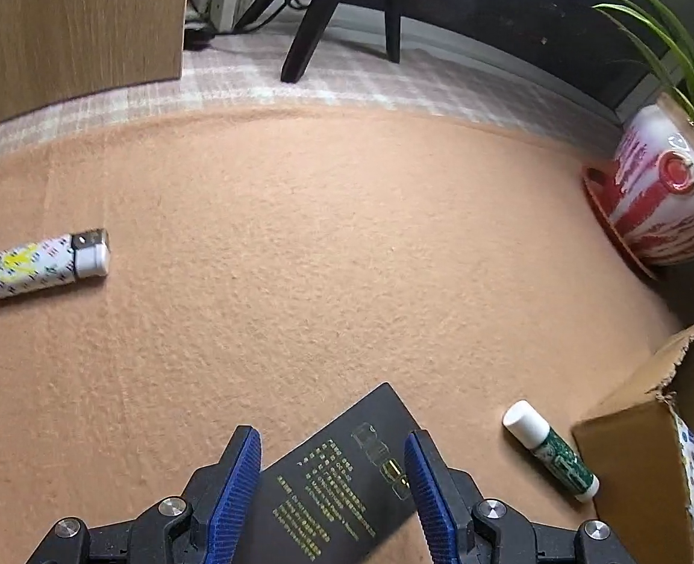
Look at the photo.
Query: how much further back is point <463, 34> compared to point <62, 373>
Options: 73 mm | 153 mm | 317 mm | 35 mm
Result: 317 mm
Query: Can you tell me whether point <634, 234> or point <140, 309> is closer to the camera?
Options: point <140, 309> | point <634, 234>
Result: point <140, 309>
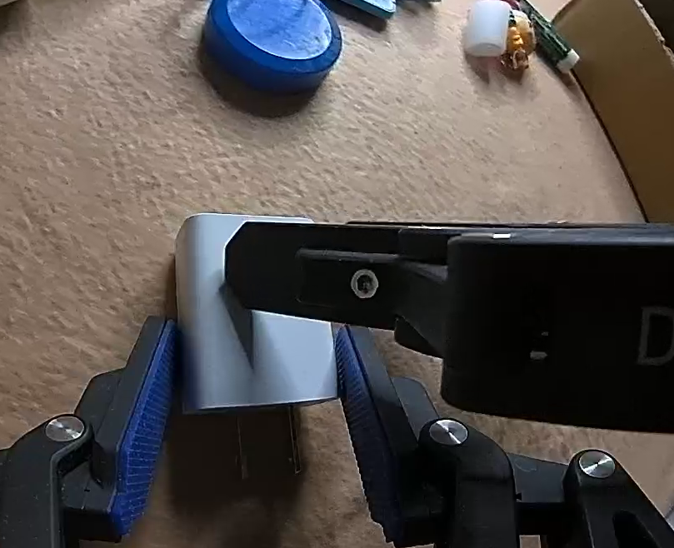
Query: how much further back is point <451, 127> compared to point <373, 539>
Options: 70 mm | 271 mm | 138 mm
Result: 70 mm
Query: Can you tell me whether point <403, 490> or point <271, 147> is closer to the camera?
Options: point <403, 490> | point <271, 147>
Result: point <403, 490>
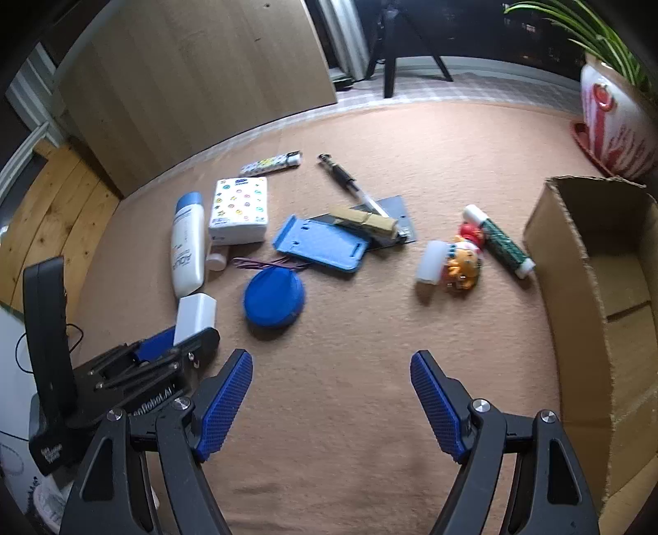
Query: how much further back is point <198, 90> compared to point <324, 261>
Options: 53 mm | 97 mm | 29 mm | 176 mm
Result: 97 mm
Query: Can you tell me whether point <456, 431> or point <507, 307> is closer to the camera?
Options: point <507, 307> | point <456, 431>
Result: point <456, 431>
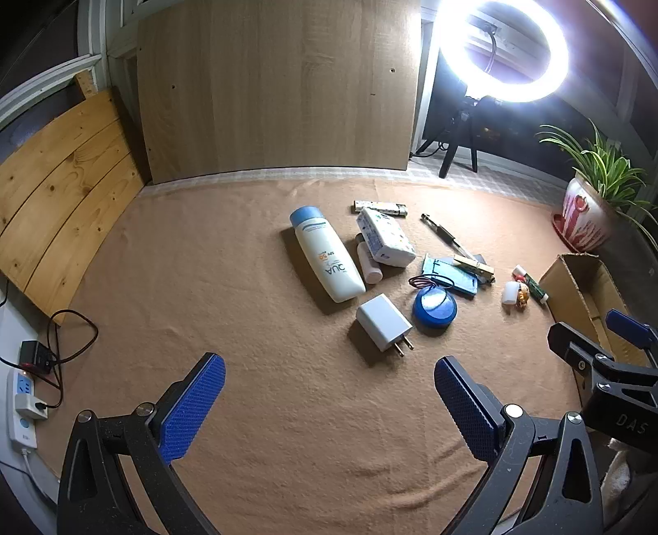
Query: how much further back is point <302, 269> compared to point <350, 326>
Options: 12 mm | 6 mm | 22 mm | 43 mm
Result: 43 mm
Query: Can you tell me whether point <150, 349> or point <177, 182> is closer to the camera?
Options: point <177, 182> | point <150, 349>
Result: point <150, 349>
